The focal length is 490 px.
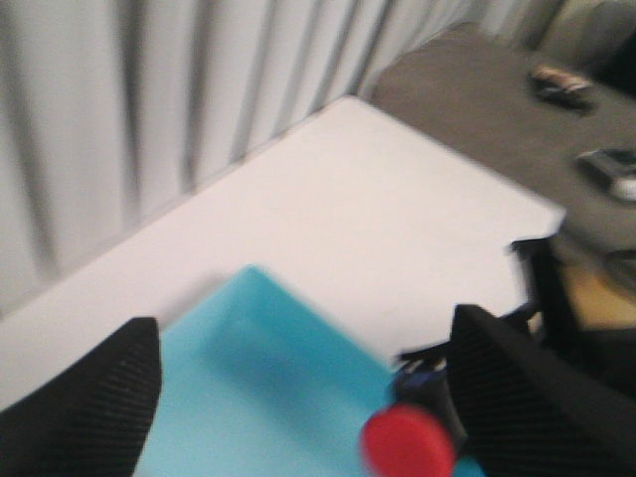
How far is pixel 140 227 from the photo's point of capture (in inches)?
26.40

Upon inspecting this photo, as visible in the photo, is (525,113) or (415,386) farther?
(525,113)

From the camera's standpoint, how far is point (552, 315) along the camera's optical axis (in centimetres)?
24.5

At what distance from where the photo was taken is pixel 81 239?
22.66 inches

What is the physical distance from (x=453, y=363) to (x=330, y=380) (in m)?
0.50

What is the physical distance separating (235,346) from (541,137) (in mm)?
915

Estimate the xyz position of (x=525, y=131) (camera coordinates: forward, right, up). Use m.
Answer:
(1.161, 0.489, 0.201)

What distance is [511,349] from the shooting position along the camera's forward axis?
0.284 ft

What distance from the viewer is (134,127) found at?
55.5 cm

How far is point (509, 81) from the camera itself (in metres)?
1.35

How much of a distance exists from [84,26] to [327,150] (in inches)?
21.44

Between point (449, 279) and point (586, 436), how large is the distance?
710 millimetres

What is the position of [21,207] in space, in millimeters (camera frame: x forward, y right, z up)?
(466, -282, 9)

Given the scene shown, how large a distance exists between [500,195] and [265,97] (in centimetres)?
48.9

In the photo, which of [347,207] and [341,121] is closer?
[347,207]

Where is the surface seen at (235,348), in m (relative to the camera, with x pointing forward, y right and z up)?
(0.579, -0.099, -0.156)

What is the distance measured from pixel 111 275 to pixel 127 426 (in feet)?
1.88

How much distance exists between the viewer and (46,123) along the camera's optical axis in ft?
1.42

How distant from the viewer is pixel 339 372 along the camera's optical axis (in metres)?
0.56

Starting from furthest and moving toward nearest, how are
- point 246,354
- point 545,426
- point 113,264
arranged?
point 113,264, point 246,354, point 545,426

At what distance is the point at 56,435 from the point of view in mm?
68

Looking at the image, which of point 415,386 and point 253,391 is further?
point 253,391

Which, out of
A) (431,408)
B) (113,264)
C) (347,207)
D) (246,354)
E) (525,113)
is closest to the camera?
(431,408)
